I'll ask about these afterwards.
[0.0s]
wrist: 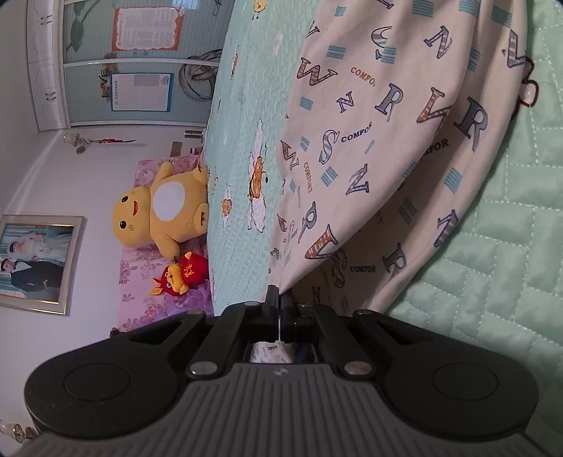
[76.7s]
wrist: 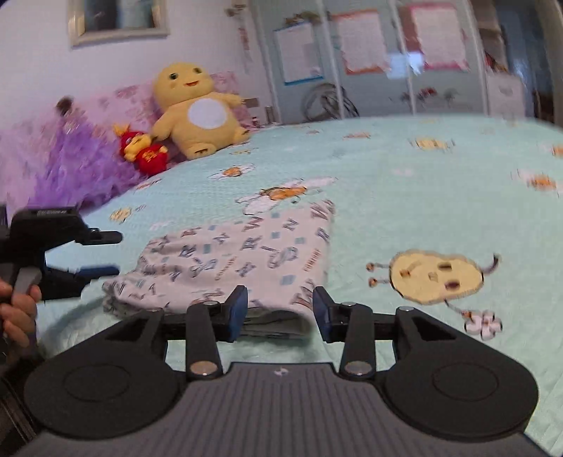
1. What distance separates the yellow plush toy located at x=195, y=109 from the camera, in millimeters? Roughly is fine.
About 1201 millimeters from the camera.
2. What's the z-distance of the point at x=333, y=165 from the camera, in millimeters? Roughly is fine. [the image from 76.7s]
Somewhere near 594 millimeters.
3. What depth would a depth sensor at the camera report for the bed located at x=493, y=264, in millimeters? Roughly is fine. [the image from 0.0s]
It's 83 millimeters away.
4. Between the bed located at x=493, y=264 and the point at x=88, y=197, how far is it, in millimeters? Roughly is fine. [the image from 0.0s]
About 2189 millimeters apart.
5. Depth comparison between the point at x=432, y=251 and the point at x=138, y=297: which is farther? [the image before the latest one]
The point at x=138, y=297.
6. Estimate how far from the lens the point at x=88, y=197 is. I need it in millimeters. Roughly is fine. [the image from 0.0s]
The point at x=88, y=197 sits about 1580 millimeters away.
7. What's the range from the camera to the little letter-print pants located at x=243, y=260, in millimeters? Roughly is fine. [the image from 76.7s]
About 261 millimeters from the camera.
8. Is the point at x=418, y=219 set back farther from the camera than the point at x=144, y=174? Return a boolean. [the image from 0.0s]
false
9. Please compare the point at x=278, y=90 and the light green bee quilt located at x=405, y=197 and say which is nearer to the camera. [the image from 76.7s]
The light green bee quilt located at x=405, y=197, by the look of it.
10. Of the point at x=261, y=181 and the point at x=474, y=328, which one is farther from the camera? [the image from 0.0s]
I'd go with the point at x=261, y=181.
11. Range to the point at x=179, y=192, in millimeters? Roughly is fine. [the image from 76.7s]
Maybe 683 millimeters.
